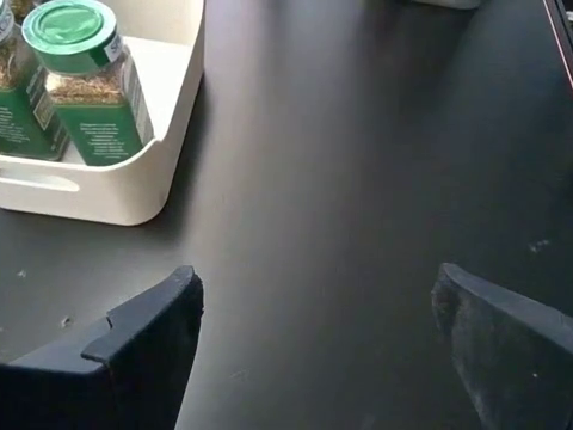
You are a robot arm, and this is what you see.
Operator: Along the viewing direction, how far away is the point at (453, 303) (millimeters)?
Robot: 94 millimetres
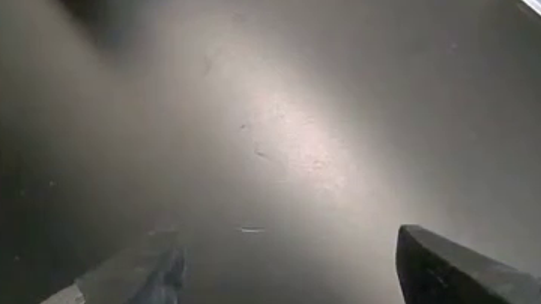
Operator: Along the viewing direction, how far away is the point at (14, 270) (millimeters)?
Robot: 234 millimetres
